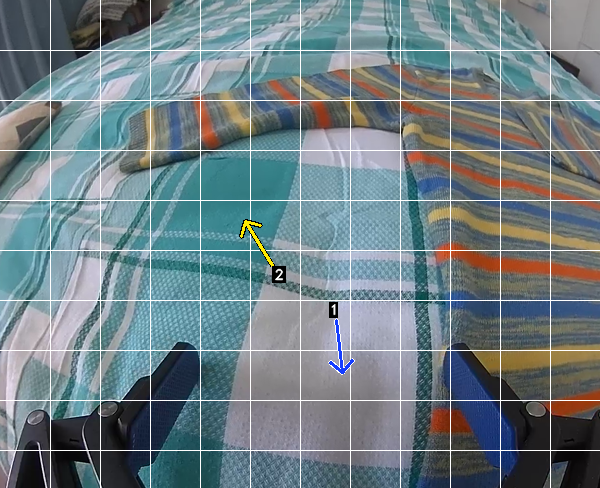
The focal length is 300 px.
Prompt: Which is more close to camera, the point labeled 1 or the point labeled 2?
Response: point labeled 1

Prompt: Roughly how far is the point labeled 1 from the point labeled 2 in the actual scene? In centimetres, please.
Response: 9.5

